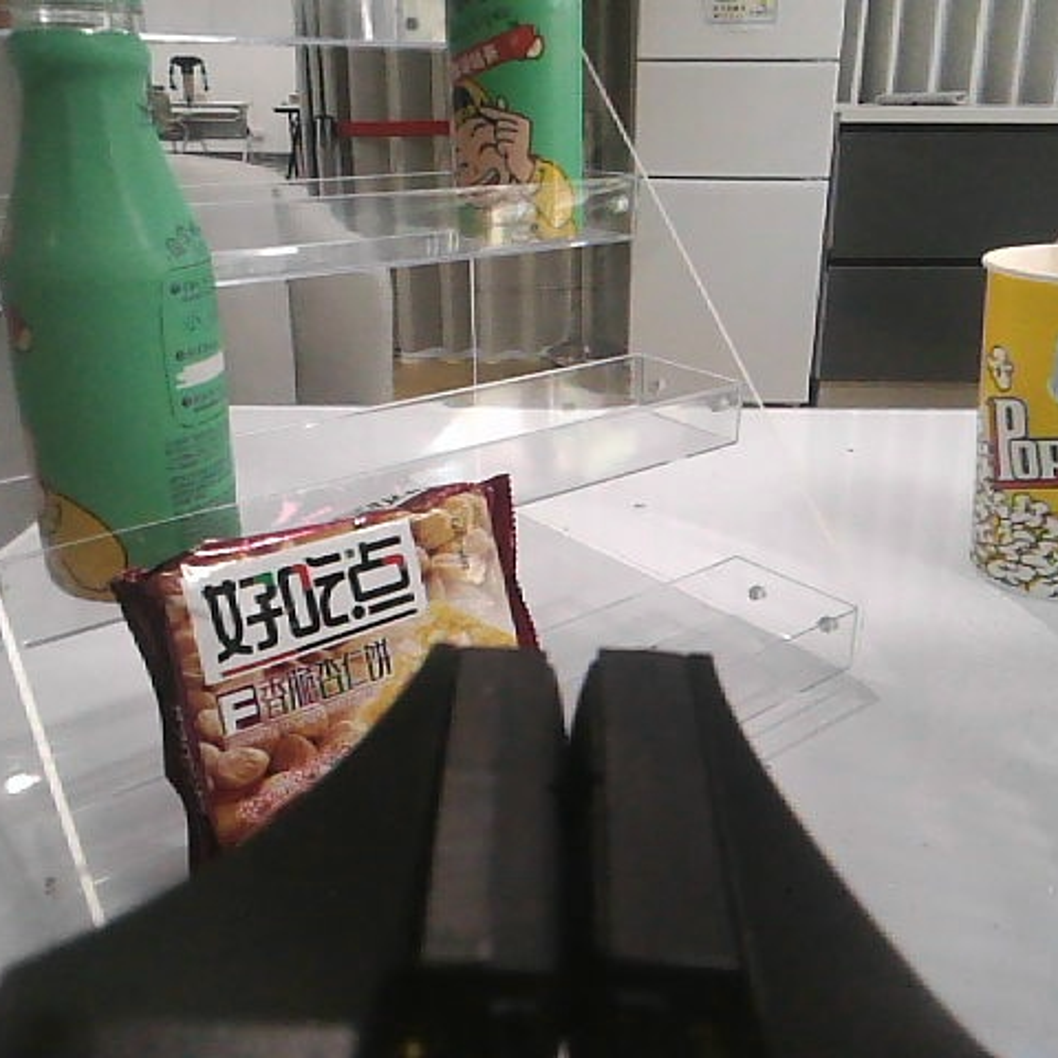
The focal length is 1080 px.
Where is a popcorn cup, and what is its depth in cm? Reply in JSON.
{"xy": [1039, 452], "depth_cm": 57.0}
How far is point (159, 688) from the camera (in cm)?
33.6
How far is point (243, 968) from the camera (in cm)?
6.4
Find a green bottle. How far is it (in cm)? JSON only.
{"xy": [102, 263], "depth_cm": 33.2}
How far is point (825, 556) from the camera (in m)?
0.651
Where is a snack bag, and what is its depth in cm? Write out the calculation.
Position in the image: (278, 640)
Endpoints: (161, 714), (526, 611)
Apparent size = √((526 − 161)² + (714 − 611)²) = 379 px
Actual size ≈ 13.4 cm
Distance = focal length × actual size / apparent size = 1080 × 13.4 / 379 = 38.2 cm
